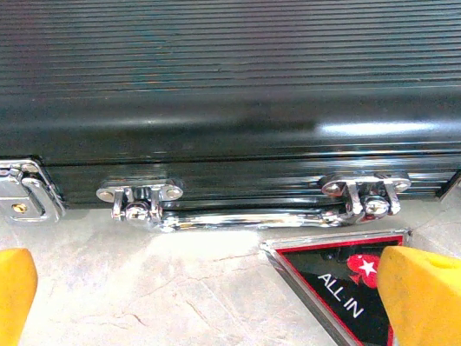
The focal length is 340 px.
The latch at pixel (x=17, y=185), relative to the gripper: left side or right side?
left
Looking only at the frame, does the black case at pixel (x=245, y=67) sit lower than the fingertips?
no
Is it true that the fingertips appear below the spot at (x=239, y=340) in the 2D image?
no
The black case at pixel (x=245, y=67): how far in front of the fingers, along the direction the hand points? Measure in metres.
0.070
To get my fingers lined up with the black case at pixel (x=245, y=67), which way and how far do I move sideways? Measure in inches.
right by 0.7
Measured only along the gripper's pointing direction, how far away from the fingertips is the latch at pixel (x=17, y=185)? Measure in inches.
1.7
